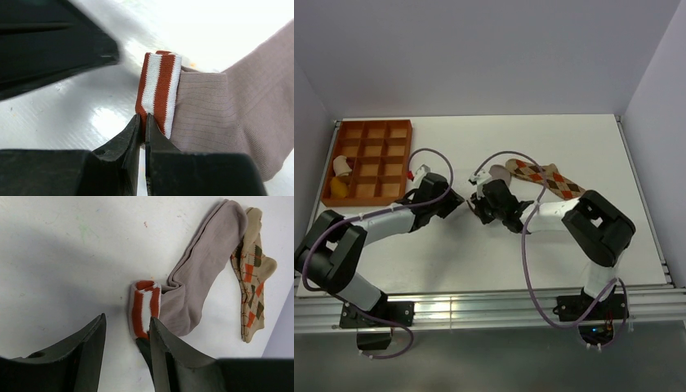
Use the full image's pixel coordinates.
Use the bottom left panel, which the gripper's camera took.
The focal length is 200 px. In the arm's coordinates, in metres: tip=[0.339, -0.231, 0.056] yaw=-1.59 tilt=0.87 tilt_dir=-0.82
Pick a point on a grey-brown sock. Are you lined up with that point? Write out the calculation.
Grey-brown sock: pixel (200, 275)
Going straight down, the gripper lands at: (98, 304)
Gap right in the picture ≈ 0.157 m
Gap up in the picture ≈ 0.008 m
Picture right, in the arm's axes = (cos(yaw), sin(yaw)) = (cos(-1.59), sin(-1.59)) = (-0.019, -1.000)
Picture up, in the arm's axes = (-sin(yaw), cos(yaw)) = (1.000, -0.019)
Move = gap right × picture right + gap up × picture up = 0.157 × (-0.019, -1.000) + 0.008 × (1.000, -0.019) = (0.005, -0.157) m
New position = tip + move = (0.339, -0.231) + (0.005, -0.157) = (0.344, -0.388) m
Length of the move = √(0.005² + (-0.157)²) = 0.157 m
Lined up (within 0.02 m)? 0.157 ≥ 0.02, so no
